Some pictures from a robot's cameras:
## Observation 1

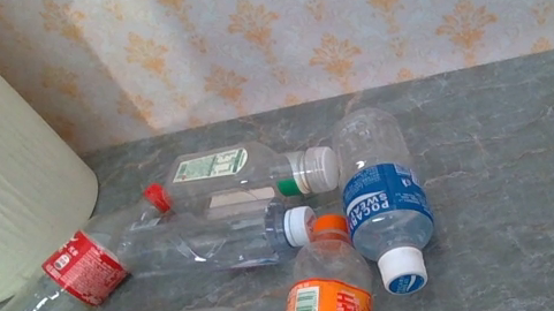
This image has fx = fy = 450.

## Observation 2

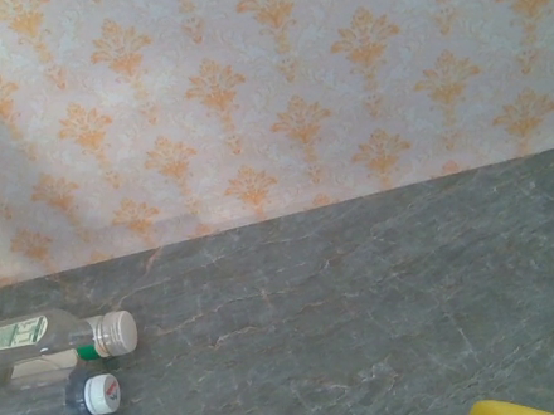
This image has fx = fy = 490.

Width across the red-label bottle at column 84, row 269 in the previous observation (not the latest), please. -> 5.9 cm.
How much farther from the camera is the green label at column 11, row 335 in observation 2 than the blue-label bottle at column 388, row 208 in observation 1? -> 15.5 cm.
